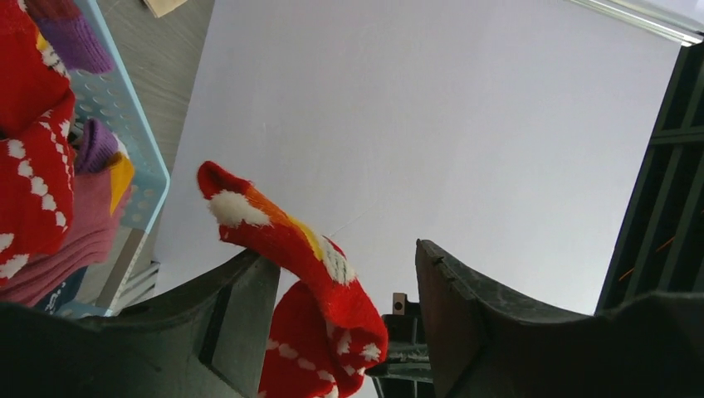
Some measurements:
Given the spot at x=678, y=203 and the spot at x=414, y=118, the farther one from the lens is the spot at x=678, y=203.
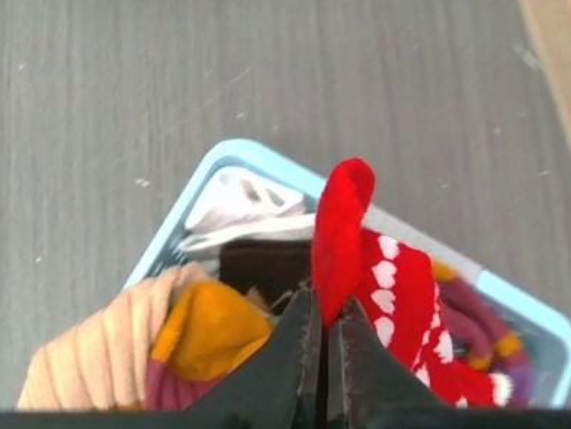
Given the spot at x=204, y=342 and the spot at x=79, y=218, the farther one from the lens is the spot at x=79, y=218.
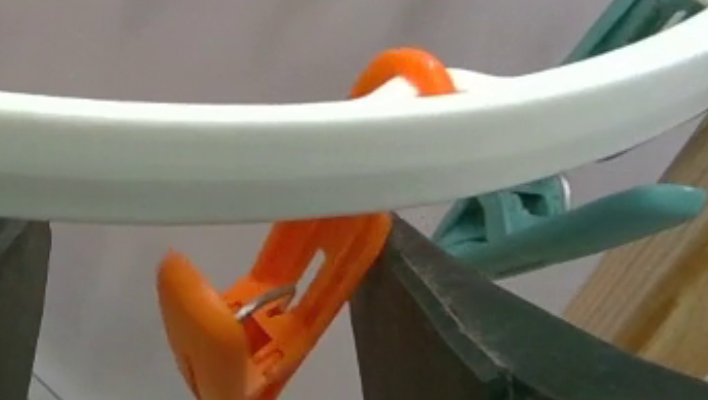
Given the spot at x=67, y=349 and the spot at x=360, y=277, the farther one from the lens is the spot at x=67, y=349.
